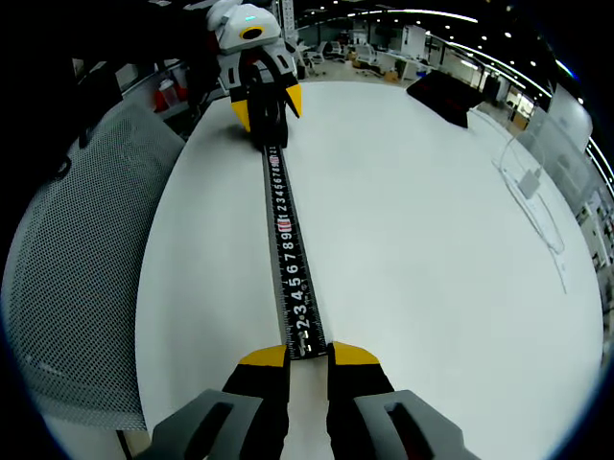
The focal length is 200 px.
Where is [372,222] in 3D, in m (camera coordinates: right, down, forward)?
(0.057, -0.018, 0.177)

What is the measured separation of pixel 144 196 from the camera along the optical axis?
0.214m

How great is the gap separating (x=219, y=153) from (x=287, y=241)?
193 mm

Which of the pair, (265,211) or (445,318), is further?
(265,211)

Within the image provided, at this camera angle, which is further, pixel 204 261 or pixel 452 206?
pixel 452 206

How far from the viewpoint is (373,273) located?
0.500ft

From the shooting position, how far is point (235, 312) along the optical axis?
0.456ft

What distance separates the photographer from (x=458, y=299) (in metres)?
0.135

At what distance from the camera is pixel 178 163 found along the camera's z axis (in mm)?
254

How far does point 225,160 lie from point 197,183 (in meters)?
0.052

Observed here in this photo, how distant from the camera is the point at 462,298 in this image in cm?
13.5

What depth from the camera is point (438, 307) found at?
0.134 meters

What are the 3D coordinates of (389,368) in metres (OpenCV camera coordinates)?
(0.056, 0.088, 0.115)

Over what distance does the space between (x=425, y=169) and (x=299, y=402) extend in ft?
0.910

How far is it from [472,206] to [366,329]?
198 mm

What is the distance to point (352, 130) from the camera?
26.5 centimetres

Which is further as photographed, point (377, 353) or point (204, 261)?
point (204, 261)

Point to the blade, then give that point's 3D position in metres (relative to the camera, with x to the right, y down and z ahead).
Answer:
[286, 249], at (-0.018, 0.006, 0.161)
